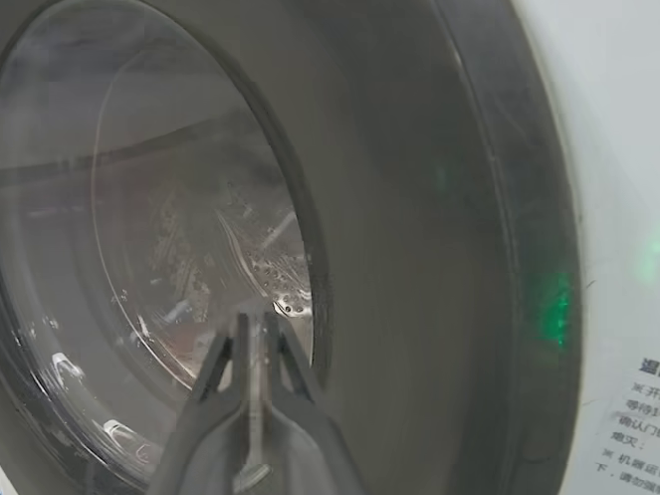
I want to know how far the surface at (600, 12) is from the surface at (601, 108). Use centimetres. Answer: Just about 2.4 centimetres.
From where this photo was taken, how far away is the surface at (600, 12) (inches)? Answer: 5.4 inches.
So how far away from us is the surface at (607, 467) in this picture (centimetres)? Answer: It's roughly 16.5 centimetres from the lens.
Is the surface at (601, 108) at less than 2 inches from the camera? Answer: no
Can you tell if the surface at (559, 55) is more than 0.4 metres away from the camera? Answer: no
